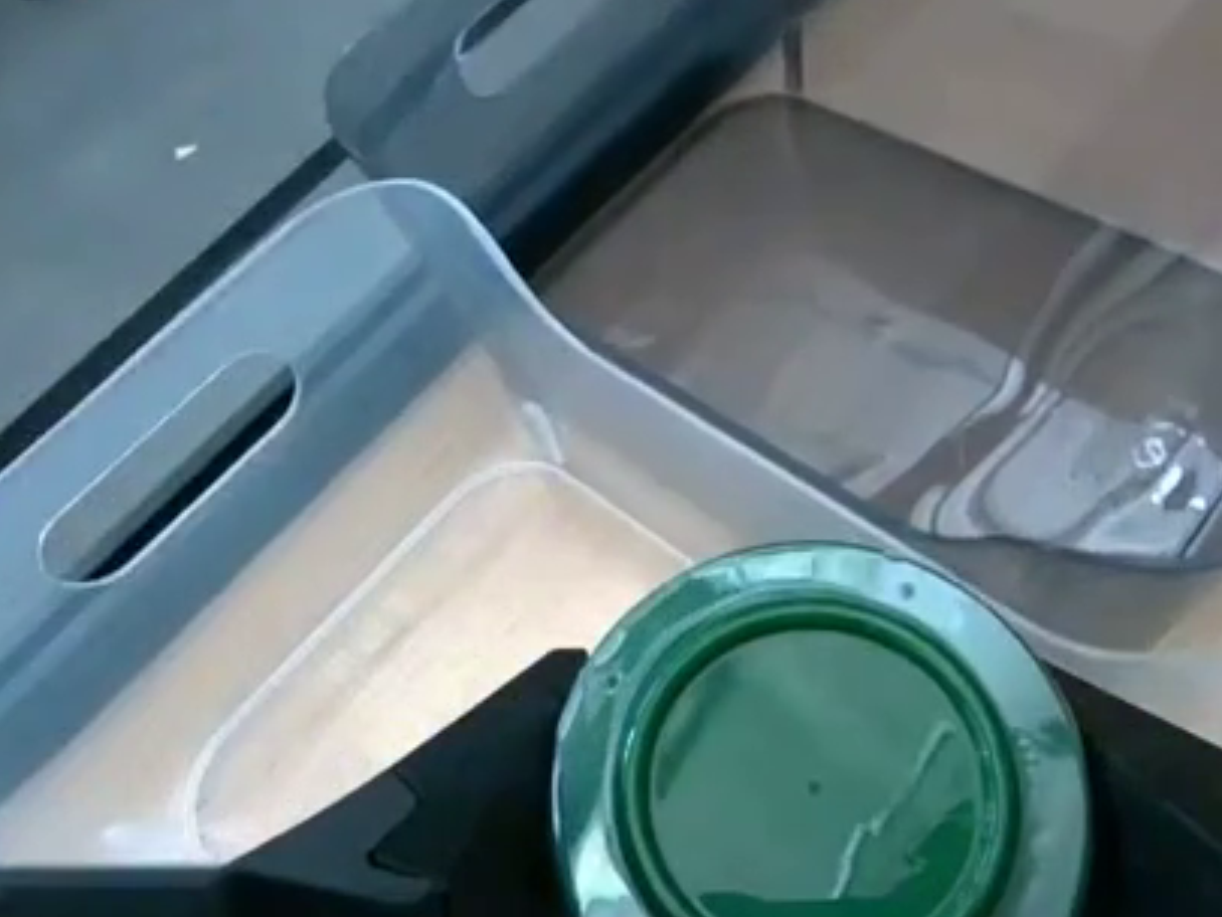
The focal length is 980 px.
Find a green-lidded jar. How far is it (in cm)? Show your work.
Position in the image: (825, 797)
Edges: (553, 807), (1084, 799)
Size in pixels = sqrt((1084 - 553)^2 + (807 - 799)^2) = 531 px
True size: about 4.2 cm
Depth = focal length * true size / size in pixels = 980 * 4.2 / 531 = 7.8 cm
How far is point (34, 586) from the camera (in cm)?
18.3
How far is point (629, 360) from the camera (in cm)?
25.4
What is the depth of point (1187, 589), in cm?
20.4
